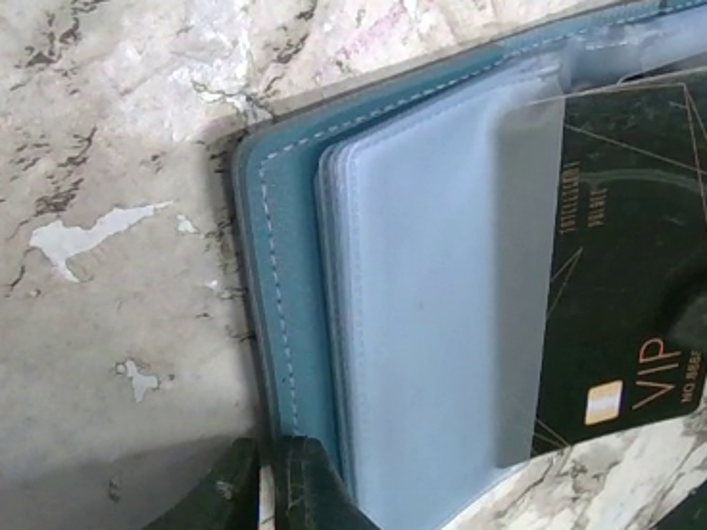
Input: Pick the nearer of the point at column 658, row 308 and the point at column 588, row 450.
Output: point at column 658, row 308
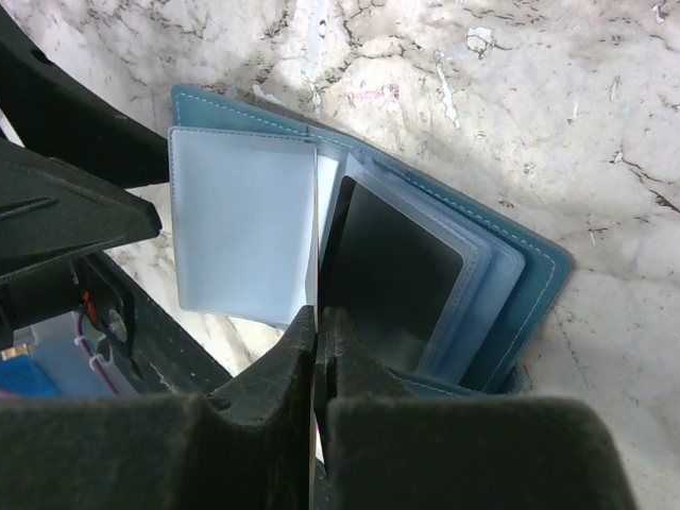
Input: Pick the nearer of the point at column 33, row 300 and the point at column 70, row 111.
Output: point at column 70, row 111
